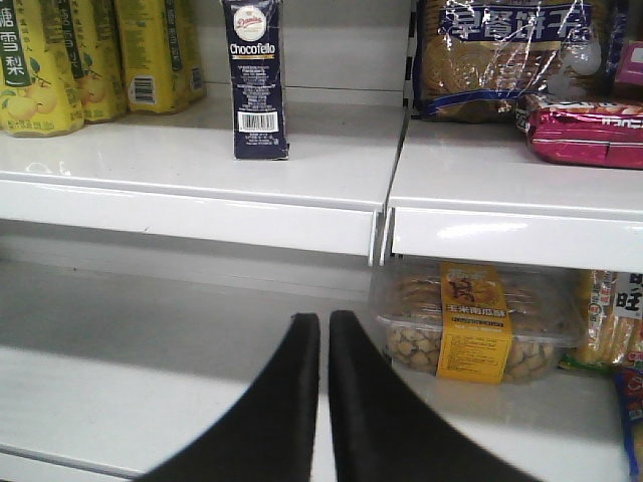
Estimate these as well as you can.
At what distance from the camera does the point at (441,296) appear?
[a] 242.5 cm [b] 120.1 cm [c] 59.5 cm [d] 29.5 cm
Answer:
c
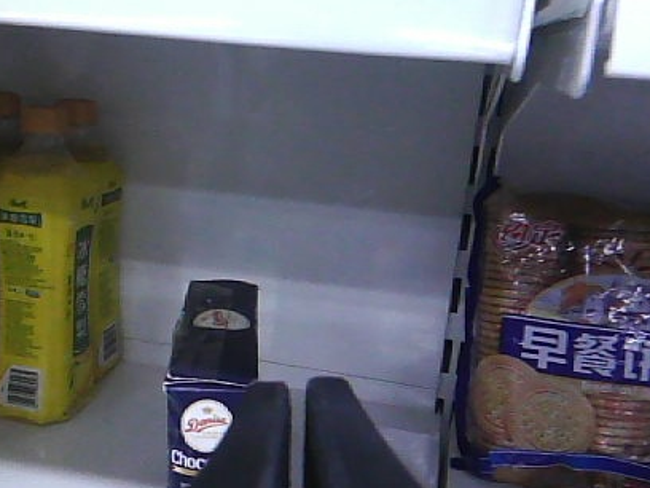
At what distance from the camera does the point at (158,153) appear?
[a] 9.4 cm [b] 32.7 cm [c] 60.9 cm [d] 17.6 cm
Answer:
c
